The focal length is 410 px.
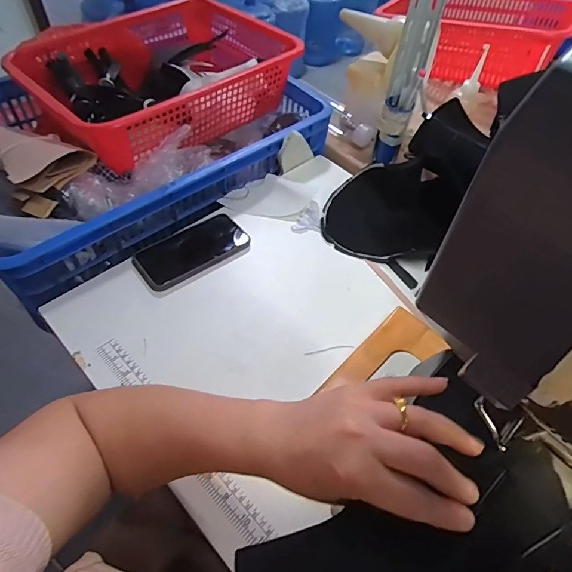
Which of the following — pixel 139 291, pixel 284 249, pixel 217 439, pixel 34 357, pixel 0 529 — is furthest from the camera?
pixel 34 357

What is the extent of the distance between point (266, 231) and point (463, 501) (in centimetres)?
45.8

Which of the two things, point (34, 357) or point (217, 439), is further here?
point (34, 357)

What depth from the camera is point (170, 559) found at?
460mm

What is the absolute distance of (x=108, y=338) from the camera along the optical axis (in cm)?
49.1

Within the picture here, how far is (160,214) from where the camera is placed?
607mm

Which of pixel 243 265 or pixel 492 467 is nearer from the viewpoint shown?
pixel 492 467

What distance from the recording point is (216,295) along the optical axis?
0.544 m

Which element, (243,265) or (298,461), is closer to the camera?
(298,461)

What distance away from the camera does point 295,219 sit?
0.641m

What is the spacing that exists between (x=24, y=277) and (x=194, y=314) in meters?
0.215

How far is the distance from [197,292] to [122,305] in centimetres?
9.3

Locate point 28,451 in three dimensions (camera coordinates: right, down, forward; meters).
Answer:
(-0.183, 0.118, 0.291)

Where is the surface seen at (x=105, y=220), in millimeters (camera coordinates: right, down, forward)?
(-234, -85, 532)

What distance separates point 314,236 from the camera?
628 mm

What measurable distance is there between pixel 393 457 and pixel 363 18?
0.817 m

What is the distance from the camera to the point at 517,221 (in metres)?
0.120

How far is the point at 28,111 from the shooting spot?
75.1 centimetres

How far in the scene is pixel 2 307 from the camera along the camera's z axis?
133.6cm

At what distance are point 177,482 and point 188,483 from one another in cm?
1.1

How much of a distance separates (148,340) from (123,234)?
18.0 cm

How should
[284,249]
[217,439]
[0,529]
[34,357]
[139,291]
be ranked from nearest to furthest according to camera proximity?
[0,529]
[217,439]
[139,291]
[284,249]
[34,357]

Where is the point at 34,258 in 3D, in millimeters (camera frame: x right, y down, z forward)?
(-304, -33, 496)
